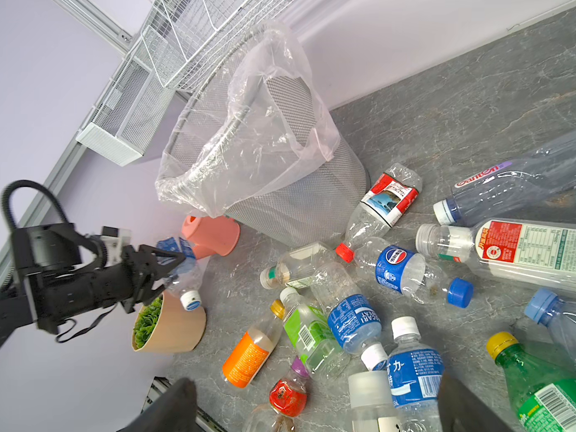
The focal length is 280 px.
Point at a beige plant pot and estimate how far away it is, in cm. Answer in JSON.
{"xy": [178, 331], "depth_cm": 64.4}
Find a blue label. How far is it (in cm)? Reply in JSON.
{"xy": [416, 368], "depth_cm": 30.0}
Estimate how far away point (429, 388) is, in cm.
28.7
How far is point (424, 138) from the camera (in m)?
0.49
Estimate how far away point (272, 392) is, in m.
0.42
